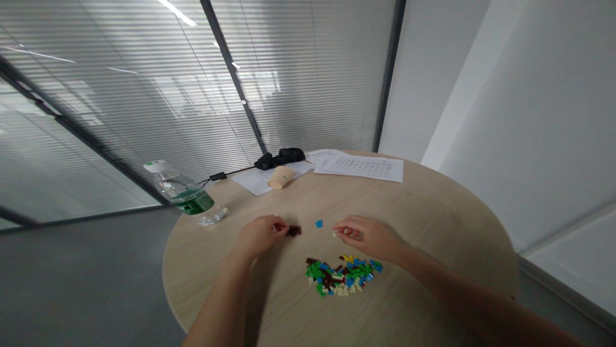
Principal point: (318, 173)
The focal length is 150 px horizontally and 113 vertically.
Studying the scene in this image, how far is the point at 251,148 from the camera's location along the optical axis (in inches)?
128.59

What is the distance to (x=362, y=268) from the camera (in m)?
0.269

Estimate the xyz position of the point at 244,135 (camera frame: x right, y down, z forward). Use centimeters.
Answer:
(-168.0, -115.2, 347.7)

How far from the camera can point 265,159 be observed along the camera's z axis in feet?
2.096

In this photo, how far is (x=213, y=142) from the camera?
2997 mm

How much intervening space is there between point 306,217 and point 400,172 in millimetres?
410

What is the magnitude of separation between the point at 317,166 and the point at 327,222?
345 mm

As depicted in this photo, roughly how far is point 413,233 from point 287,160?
21.65 inches

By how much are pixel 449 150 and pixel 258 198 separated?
3.912ft

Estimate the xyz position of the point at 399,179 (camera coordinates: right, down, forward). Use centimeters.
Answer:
(27.6, 2.6, 52.9)

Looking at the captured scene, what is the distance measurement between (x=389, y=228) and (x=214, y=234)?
0.414 meters

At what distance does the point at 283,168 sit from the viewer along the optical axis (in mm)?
546

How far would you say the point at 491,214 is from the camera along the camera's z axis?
1.214 ft

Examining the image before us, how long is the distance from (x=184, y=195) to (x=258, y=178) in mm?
273

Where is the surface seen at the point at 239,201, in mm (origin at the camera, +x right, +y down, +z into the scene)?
(-250, 112, 483)

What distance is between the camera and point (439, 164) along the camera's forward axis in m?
1.044

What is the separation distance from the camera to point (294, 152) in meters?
0.687

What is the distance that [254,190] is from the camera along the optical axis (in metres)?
0.523
